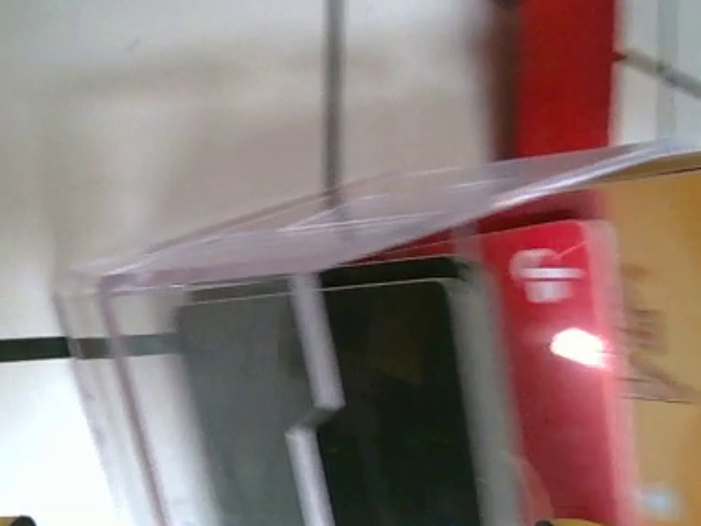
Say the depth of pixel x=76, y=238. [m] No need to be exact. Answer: Pixel x=76, y=238 lies at roughly 0.13 meters from the camera.
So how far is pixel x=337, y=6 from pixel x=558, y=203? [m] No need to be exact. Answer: In the real scene, pixel x=337, y=6 and pixel x=558, y=203 are separated by 0.08 meters, point to point.
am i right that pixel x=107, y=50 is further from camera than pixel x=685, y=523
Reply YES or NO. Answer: NO
